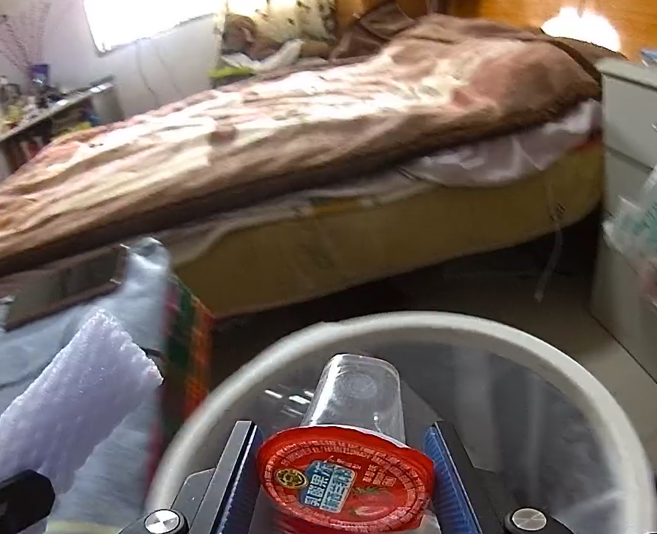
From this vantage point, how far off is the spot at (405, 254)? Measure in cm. about 80.5 centimeters
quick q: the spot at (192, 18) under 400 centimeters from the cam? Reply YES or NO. YES
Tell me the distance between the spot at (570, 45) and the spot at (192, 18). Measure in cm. about 232.1 centimeters
